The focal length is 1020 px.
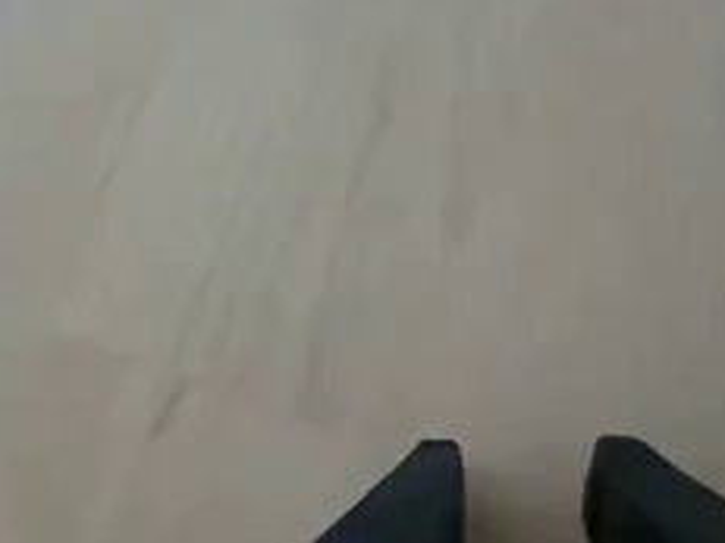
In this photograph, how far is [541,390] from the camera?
110 millimetres

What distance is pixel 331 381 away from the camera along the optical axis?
116 mm

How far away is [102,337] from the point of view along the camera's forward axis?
0.409 feet

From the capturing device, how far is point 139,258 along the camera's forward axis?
12.7 centimetres

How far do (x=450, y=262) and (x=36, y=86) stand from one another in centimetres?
6.2

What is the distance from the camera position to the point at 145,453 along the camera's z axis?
4.69 inches

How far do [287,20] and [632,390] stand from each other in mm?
63

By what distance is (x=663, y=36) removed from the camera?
0.118 metres

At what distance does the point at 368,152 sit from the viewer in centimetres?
12.3

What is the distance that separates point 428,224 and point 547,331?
0.74 inches

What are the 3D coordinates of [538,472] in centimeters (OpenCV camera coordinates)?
(1.9, 2.2, 10.7)

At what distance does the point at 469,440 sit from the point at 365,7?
0.183 ft

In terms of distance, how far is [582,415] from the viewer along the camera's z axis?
10.8 cm

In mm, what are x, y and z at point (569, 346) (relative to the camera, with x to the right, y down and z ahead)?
(23, 8, 111)

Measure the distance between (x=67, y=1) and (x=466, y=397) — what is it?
0.254ft

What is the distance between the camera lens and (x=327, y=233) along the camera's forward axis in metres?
0.121

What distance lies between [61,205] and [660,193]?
74 millimetres

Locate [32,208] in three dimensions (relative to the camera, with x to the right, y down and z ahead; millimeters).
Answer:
(-42, -8, 132)
